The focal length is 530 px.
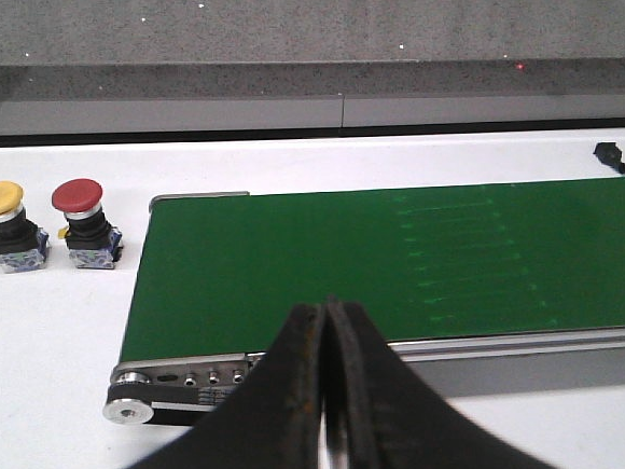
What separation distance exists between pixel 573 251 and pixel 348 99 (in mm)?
297

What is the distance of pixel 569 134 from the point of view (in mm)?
616

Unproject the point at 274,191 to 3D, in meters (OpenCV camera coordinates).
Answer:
(-0.039, -0.045, 0.544)

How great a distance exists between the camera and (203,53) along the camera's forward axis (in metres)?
0.555

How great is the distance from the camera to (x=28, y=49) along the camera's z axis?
55.9 cm

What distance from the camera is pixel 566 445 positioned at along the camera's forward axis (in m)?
0.356

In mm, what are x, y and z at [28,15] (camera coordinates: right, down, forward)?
(-332, -256, 621)

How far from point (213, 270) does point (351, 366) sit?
296 millimetres

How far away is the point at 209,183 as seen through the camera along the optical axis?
0.552m

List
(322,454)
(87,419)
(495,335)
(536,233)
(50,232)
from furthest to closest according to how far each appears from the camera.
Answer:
(50,232) → (536,233) → (87,419) → (495,335) → (322,454)

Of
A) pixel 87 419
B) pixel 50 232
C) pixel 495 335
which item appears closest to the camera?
pixel 495 335

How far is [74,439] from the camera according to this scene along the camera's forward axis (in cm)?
36.1

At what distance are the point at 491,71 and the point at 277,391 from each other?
556 mm

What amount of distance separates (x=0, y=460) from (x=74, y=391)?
0.058 m

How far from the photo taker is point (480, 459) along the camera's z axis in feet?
0.210

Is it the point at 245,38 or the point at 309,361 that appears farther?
the point at 245,38

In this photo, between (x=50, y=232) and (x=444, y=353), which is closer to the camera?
(x=444, y=353)

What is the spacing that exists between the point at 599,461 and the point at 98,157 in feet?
1.755

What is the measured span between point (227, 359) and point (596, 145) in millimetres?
486

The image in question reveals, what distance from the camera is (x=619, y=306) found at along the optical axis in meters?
0.352

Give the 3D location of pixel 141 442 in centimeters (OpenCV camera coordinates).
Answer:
(-11.3, 13.7, 35.9)

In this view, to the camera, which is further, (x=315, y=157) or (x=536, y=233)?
(x=315, y=157)

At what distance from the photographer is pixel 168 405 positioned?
31.5cm
